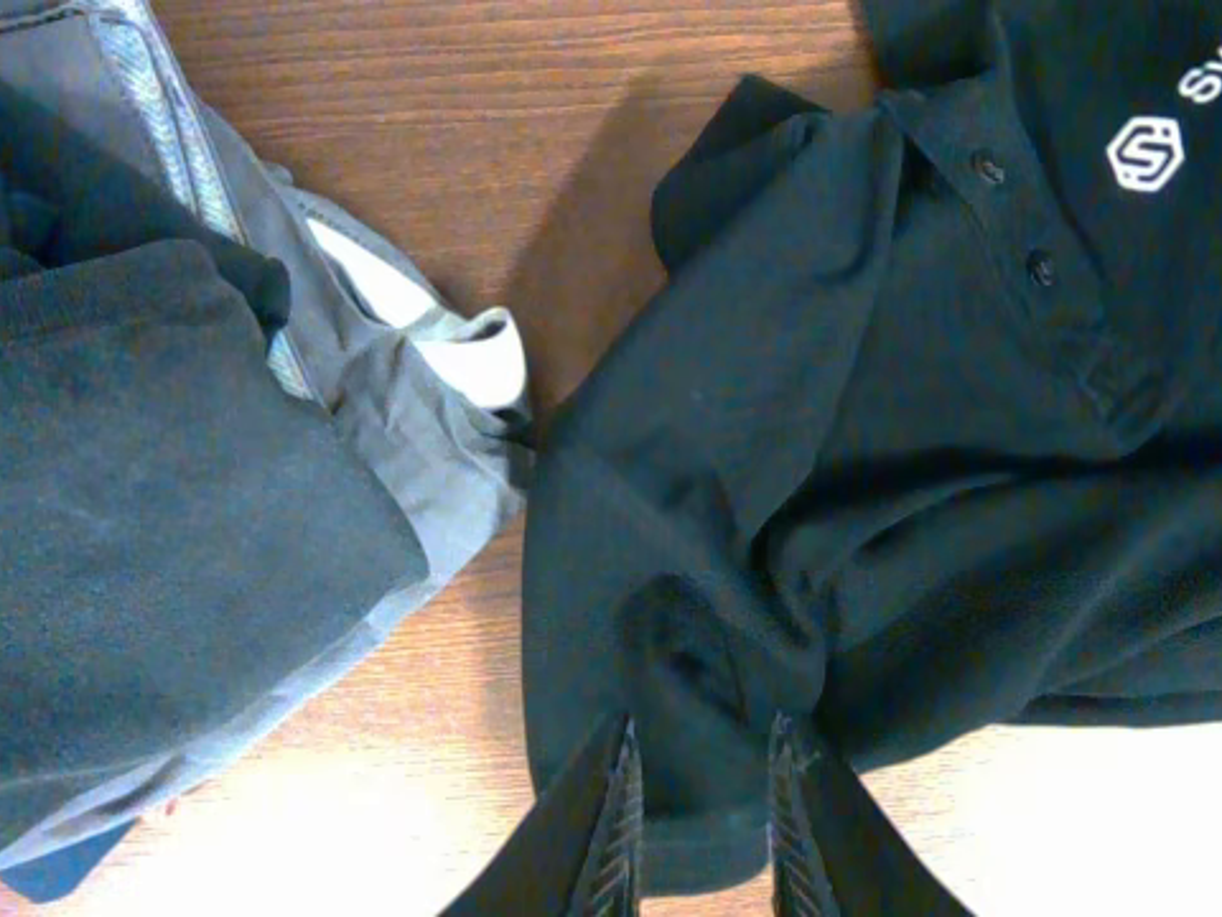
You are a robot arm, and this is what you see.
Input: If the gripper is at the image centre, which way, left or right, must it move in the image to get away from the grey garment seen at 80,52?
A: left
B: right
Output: B
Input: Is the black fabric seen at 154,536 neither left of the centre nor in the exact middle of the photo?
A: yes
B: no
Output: B
